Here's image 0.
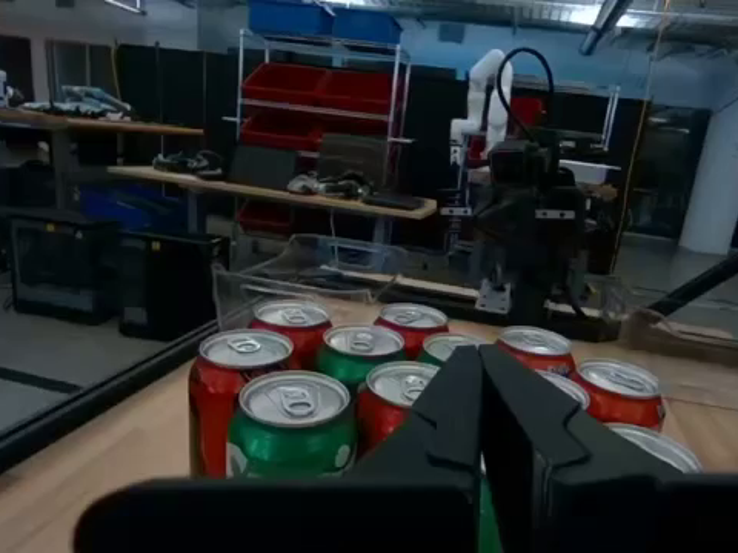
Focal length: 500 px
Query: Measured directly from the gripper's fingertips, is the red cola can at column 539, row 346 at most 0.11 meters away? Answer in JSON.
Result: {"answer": false}
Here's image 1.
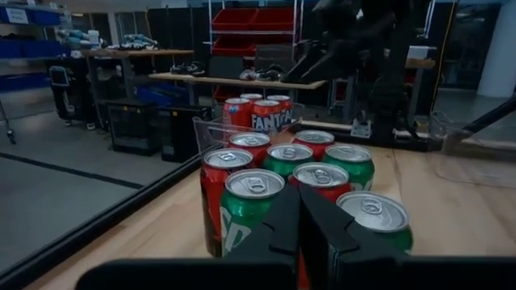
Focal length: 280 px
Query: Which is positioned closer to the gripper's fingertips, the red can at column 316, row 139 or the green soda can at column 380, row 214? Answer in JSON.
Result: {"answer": "green soda can"}
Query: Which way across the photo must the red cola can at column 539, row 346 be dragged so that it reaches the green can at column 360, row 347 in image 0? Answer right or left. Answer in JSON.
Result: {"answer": "left"}
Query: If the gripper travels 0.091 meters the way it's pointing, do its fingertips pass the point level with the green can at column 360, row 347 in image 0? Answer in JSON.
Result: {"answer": false}
